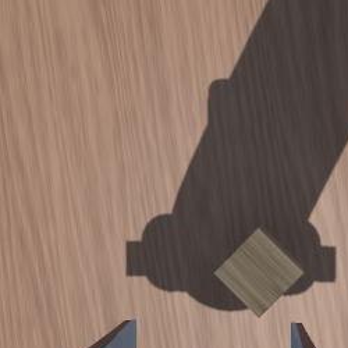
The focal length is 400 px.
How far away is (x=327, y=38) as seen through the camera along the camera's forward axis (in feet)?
0.700

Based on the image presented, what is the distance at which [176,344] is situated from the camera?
8.76 inches

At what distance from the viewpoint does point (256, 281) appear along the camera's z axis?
18.3 centimetres

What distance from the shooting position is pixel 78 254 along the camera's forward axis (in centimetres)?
24.1

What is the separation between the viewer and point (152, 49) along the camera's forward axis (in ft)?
0.783
